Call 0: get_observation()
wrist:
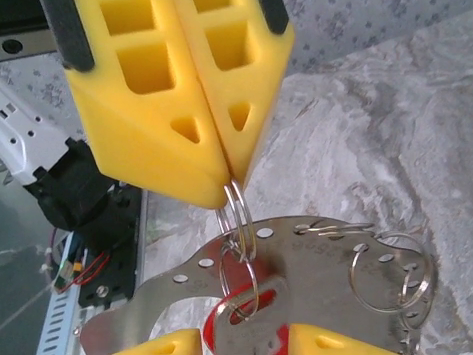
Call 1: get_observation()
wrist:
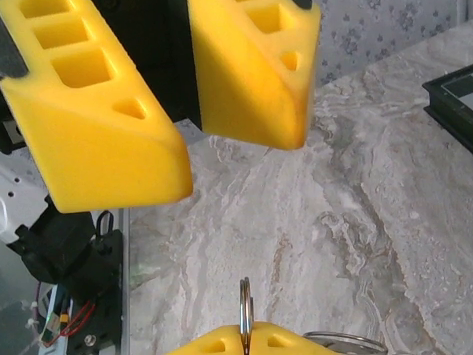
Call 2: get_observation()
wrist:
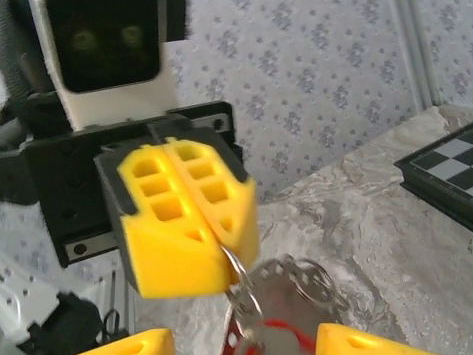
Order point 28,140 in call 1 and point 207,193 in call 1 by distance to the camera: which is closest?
point 28,140 in call 1
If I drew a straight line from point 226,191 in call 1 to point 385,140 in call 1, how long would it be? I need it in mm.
around 243 mm
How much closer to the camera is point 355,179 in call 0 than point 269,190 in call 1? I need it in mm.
95 mm
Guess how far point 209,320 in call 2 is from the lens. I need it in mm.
around 548 mm
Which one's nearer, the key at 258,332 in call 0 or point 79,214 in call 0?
the key at 258,332 in call 0
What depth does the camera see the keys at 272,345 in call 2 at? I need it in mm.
around 118 mm
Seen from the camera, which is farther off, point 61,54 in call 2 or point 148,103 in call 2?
point 148,103 in call 2
